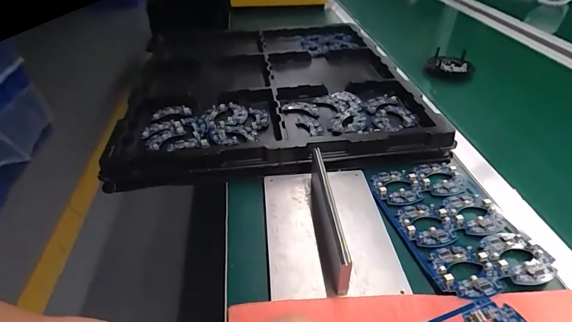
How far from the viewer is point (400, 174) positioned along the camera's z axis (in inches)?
19.07

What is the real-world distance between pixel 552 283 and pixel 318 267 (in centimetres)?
23.8

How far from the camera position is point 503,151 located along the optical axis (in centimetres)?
131.2

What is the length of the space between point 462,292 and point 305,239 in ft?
0.548

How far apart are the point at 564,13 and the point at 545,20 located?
5.7 centimetres

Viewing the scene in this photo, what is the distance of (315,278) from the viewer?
1.160 feet

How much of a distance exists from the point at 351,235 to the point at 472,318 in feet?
0.472

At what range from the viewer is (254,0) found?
1.103 m

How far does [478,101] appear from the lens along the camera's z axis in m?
1.245

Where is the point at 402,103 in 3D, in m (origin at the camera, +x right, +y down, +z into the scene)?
(0.207, -0.102, 0.609)

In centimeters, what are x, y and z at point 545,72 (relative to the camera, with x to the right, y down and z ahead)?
(83.2, -28.4, 109.6)

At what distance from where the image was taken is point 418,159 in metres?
0.508

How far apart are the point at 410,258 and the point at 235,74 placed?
478mm

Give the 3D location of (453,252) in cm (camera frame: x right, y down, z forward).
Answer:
(18.6, 10.2, 38.0)

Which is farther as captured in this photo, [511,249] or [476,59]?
[476,59]

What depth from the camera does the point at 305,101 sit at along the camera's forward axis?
624 mm

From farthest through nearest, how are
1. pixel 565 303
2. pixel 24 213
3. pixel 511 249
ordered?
pixel 24 213 → pixel 511 249 → pixel 565 303

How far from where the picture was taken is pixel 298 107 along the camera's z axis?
0.603 m

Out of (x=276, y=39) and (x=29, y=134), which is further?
(x=29, y=134)

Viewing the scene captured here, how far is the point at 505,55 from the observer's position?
3.926 feet

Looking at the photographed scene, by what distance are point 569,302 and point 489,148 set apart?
1162 mm

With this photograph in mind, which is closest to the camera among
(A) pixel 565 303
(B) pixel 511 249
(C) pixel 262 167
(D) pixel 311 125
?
(A) pixel 565 303
